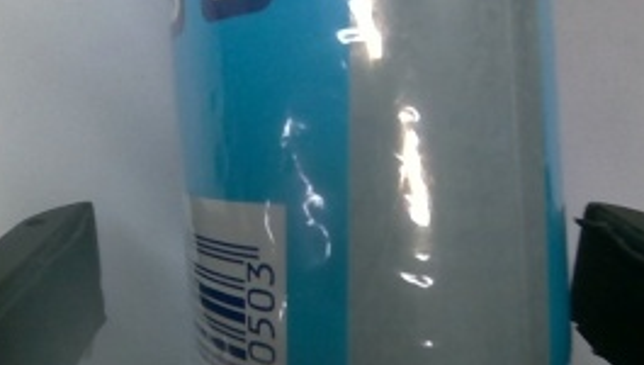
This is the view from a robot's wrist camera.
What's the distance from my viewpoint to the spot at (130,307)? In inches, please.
The spot at (130,307) sits about 4.5 in away.
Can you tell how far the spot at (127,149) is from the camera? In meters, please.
About 0.112 m from the camera.
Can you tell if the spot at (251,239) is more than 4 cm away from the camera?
yes
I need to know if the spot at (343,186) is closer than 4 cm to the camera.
no
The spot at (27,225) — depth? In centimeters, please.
The depth is 8.0 cm.
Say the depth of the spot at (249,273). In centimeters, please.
The spot at (249,273) sits about 6.4 cm away.
